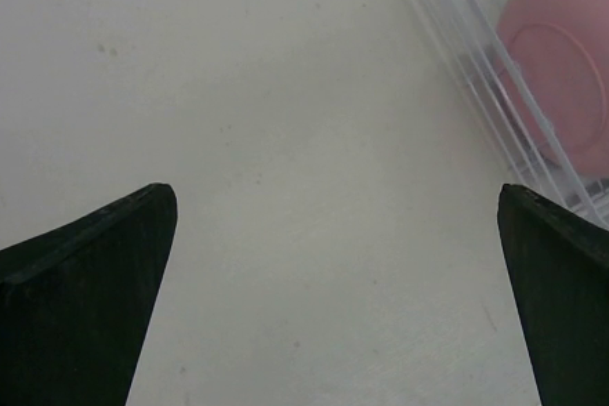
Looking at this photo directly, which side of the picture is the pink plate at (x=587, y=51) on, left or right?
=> right
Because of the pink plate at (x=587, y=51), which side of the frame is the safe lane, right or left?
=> left
